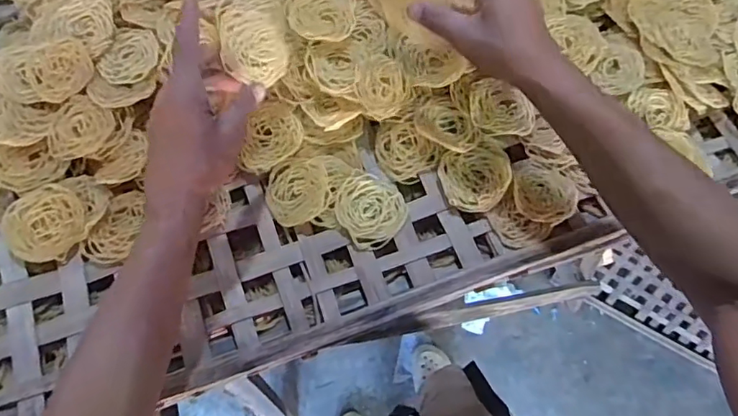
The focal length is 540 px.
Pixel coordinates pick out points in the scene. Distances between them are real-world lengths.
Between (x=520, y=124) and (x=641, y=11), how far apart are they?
0.196 metres

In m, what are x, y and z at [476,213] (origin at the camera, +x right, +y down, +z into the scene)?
(0.101, 0.005, 0.511)

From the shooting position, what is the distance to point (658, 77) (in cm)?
54.7

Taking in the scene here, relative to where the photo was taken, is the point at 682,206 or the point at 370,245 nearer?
the point at 682,206

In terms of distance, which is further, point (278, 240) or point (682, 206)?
point (278, 240)

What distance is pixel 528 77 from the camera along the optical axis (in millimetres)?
434

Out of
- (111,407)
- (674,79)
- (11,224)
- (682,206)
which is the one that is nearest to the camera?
(111,407)

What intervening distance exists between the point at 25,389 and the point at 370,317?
28.6 centimetres

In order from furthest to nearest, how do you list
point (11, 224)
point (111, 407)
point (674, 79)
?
point (674, 79) > point (11, 224) > point (111, 407)

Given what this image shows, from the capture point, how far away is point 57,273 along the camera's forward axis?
482 millimetres

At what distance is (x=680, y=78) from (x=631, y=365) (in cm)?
96.5

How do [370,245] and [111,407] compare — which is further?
[370,245]

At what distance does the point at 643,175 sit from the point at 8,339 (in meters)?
0.532

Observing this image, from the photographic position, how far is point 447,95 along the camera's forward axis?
1.815 ft

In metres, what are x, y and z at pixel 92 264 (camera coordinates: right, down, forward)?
(-0.248, 0.051, 0.486)

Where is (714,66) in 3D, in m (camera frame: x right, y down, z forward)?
(0.362, -0.148, 0.566)

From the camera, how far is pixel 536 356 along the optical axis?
1346 mm

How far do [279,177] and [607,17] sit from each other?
398 mm

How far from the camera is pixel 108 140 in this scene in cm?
50.6

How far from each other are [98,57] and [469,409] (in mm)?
614

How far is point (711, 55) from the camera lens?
57.3 cm

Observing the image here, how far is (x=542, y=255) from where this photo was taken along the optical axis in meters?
0.493

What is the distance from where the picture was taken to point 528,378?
4.362ft
